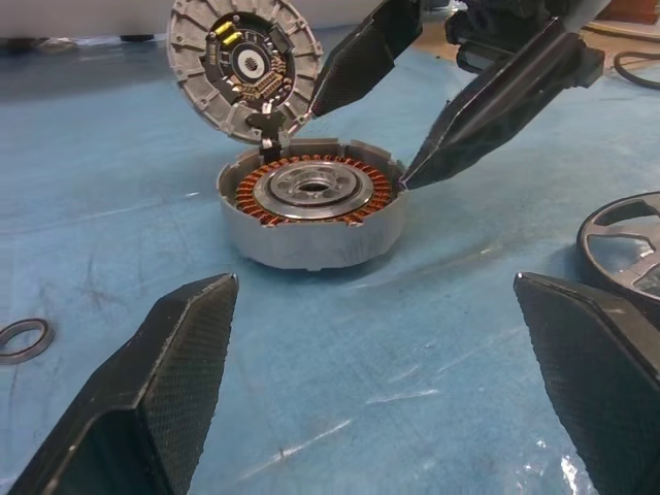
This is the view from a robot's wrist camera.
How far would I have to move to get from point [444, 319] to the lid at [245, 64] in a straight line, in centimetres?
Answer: About 16.7 centimetres
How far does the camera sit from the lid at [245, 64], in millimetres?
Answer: About 220 millimetres
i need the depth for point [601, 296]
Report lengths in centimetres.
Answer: About 7.7 centimetres
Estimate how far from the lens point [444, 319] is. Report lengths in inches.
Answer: About 6.7 inches
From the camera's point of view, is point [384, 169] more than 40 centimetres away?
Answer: No
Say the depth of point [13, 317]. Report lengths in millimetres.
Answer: About 173 millimetres
